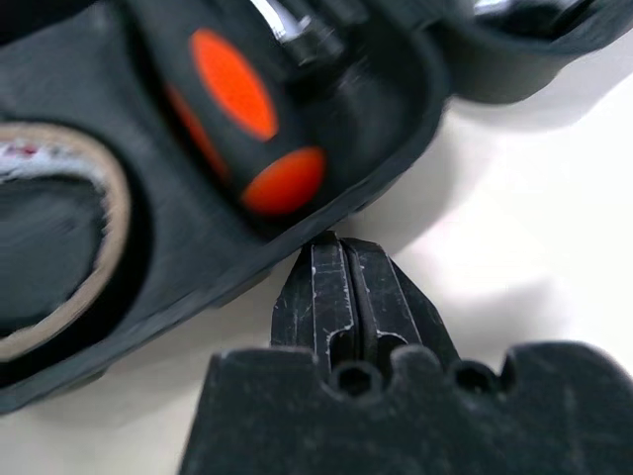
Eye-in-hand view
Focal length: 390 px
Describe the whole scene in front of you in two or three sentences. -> My dark gripper jaws point up from the bottom of the view toward the edge of a dark tray on a pale surface. The tray holds a black object with bright orange patches and a round item with a tan rim. Part of another dark container shows at the top right.
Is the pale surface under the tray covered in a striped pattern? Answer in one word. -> No
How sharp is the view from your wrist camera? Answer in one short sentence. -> The image is soft and somewhat blurry, especially on the objects in the tray.
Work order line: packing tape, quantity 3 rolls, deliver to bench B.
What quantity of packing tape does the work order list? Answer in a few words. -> 3 rolls
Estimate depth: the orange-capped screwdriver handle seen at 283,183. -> 3.8 inches
